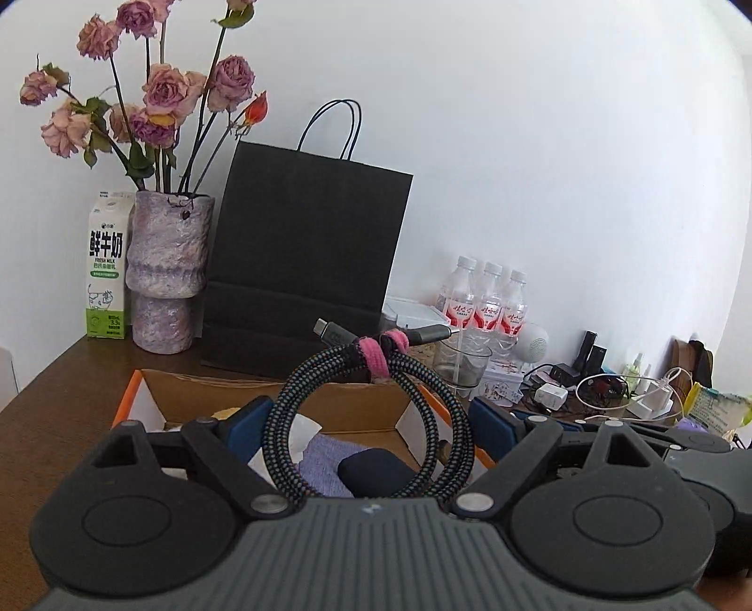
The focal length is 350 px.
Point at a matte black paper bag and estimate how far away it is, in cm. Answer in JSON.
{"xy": [309, 228], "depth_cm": 46.6}
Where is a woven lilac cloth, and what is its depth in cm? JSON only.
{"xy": [325, 452], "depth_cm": 35.4}
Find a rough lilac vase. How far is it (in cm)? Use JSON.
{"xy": [168, 251], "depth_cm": 41.7}
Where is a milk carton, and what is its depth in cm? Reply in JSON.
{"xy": [108, 219], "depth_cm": 40.4}
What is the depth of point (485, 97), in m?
0.548
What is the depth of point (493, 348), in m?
0.655
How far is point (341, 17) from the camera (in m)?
0.453
